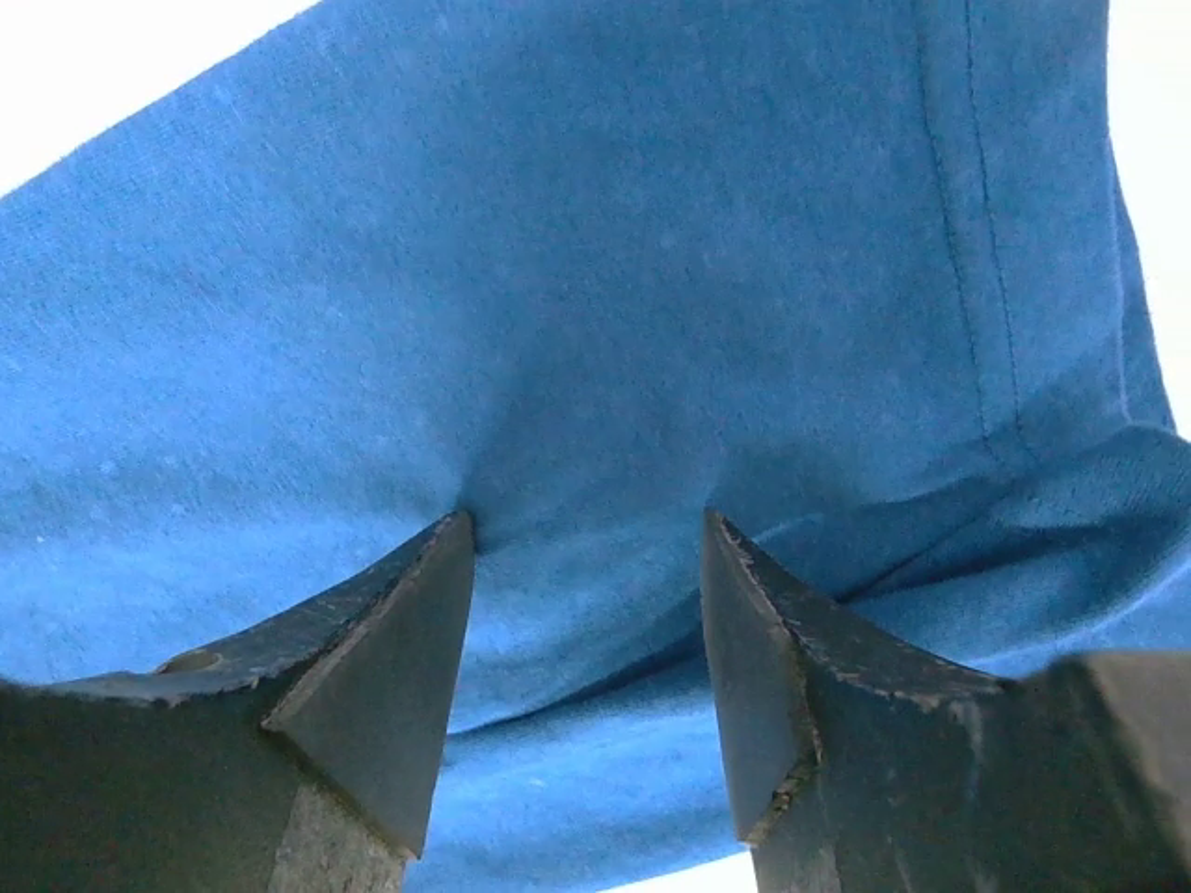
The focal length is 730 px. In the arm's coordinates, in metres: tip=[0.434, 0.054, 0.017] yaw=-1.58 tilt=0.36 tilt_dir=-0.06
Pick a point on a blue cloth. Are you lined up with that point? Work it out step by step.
Blue cloth: pixel (588, 270)
Where the gripper would land: (584, 533)
Offset right in the picture ≈ 0.002 m
Offset up in the picture ≈ 0.055 m
Picture right, in the arm's axes = (cos(yaw), sin(yaw)) = (cos(-1.58), sin(-1.58)) = (-0.009, -1.000)
Picture up, in the arm's axes = (-sin(yaw), cos(yaw)) = (1.000, -0.009)
Move = offset right · picture right + offset up · picture up = 0.002 · (-0.009, -1.000) + 0.055 · (1.000, -0.009) = (0.055, -0.002) m
Goal = tip + move = (0.434, 0.054) + (0.055, -0.002) = (0.489, 0.052) m
Distance to move = √(0.055² + (-0.002)²) = 0.055 m
Lined up (within 0.02 m)? 0.055 ≥ 0.02, so no
